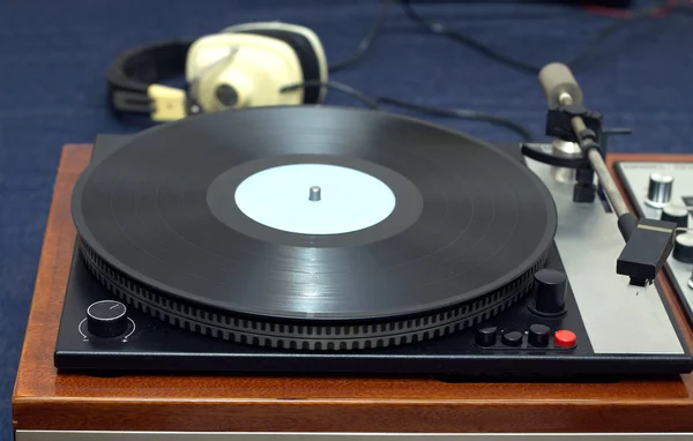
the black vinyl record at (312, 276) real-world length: 1 foot
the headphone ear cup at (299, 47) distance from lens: 5 feet
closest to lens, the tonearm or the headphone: the tonearm
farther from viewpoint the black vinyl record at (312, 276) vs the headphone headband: the headphone headband
